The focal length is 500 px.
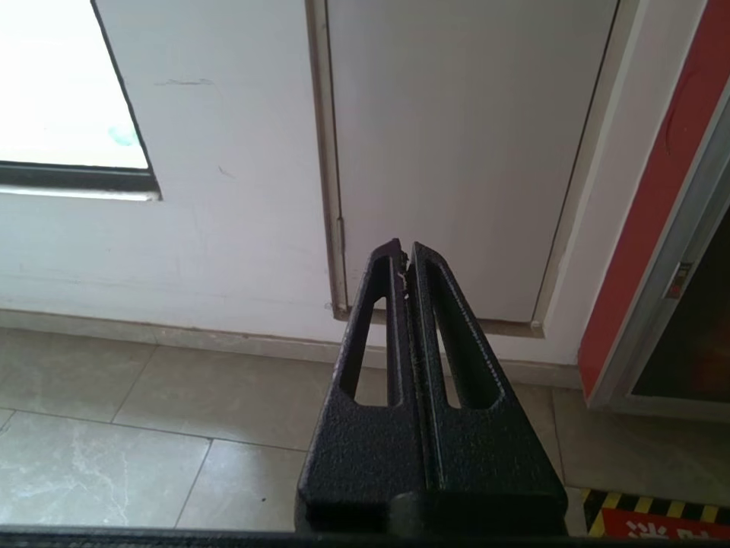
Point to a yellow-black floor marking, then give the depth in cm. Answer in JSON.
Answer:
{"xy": [711, 517], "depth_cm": 109.6}

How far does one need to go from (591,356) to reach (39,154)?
144.1cm

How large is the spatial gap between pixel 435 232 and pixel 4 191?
108.3 cm

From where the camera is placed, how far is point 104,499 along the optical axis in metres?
1.133

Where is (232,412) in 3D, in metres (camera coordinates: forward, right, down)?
(1.319, -0.356, 0.370)

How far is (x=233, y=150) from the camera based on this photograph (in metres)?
1.069

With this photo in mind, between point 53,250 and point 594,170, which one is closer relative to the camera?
point 594,170

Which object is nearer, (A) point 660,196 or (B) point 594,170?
(A) point 660,196

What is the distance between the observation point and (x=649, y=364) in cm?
103.2

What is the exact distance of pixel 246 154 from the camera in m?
1.069

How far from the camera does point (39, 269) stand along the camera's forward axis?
1.389 metres

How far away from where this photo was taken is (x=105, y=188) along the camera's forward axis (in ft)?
3.973

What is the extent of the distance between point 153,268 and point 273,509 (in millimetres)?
688

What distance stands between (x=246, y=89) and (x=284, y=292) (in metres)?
0.526

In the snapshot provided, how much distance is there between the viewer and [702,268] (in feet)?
2.857

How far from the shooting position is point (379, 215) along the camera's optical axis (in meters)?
1.152

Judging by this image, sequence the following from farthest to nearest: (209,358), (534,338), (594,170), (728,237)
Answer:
1. (209,358)
2. (534,338)
3. (594,170)
4. (728,237)

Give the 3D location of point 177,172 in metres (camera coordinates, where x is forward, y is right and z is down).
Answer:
(1.121, -0.426, -0.230)
